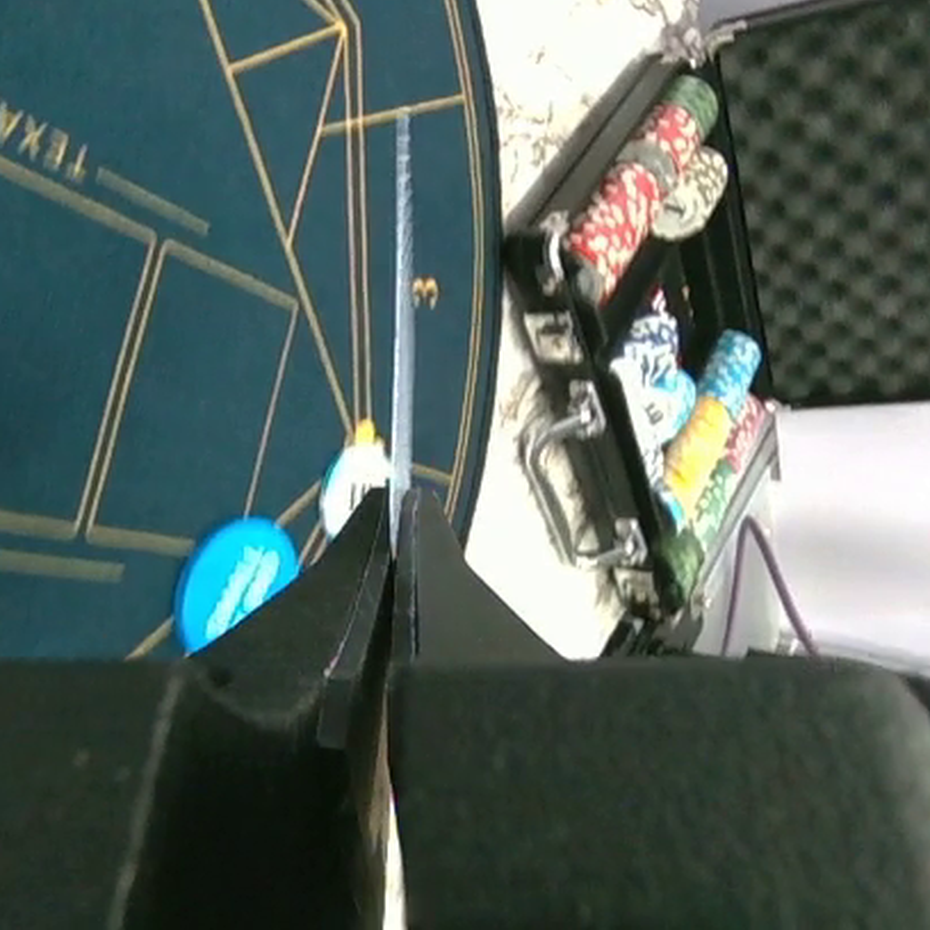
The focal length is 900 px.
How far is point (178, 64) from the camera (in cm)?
26.7
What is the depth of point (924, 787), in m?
0.031
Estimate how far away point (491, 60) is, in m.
0.409
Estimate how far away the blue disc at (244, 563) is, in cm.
30.4
